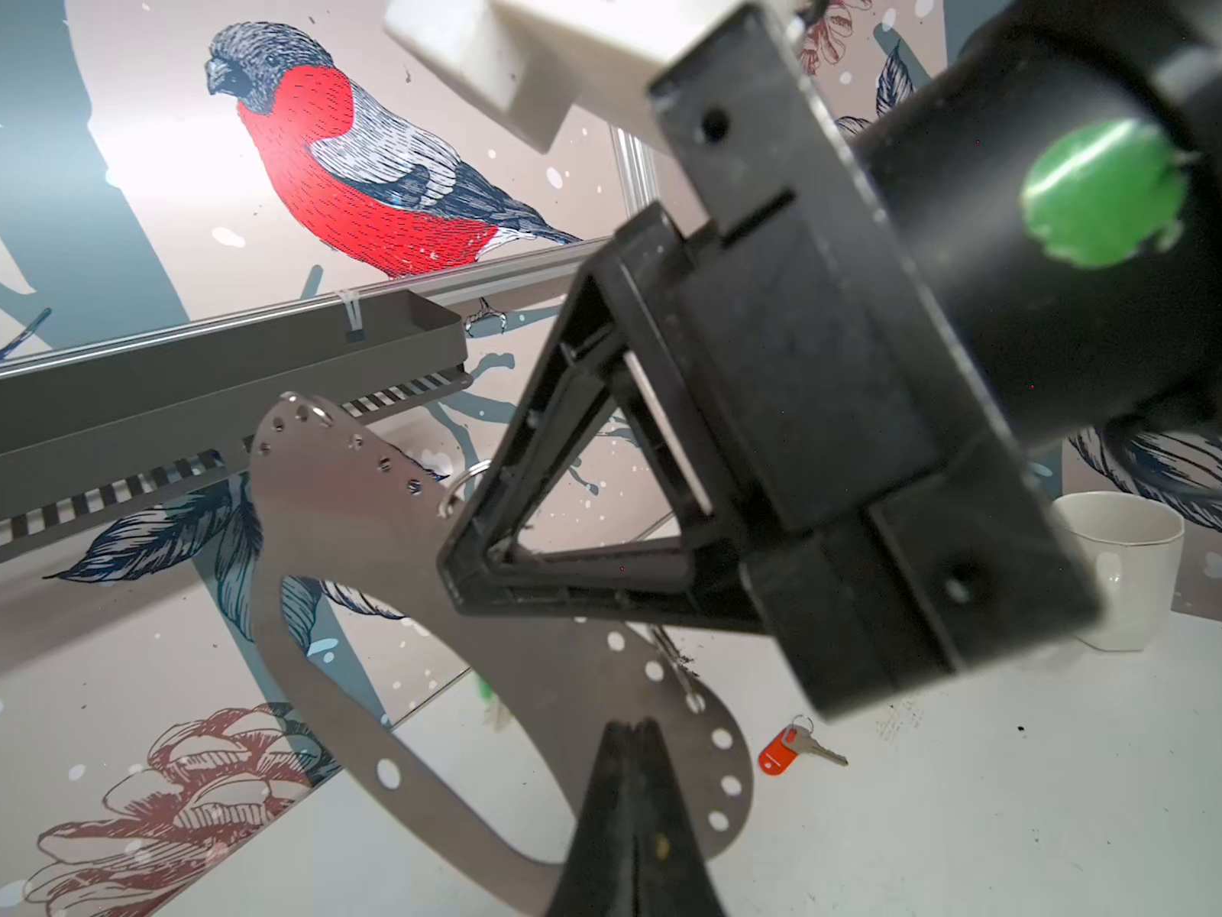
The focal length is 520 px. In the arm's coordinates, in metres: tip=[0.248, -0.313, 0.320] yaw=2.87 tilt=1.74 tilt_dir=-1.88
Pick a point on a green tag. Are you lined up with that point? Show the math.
Green tag: at (1107, 183)
Spot straight below the gripper: below the picture
Gap right in the picture ≈ 0.077 m
Gap up in the picture ≈ -0.008 m (as if seen from straight overhead; perspective puts the point's pixel above the landing spot)
Picture right, in the arm's axes = (cos(yaw), sin(yaw)) = (cos(2.87), sin(2.87)) = (-0.963, 0.268)
Picture up, in the arm's axes = (-sin(yaw), cos(yaw)) = (-0.268, -0.963)
Move = gap right × picture right + gap up × picture up = 0.077 × (-0.963, 0.268) + (-0.008) × (-0.268, -0.963) = (-0.072, 0.028) m
New position = tip + move = (0.248, -0.313) + (-0.072, 0.028) = (0.176, -0.285) m
Distance to move = √((-0.072)² + 0.028²) = 0.077 m
Lined up (within 0.02 m)? 0.077 ≥ 0.02, so no
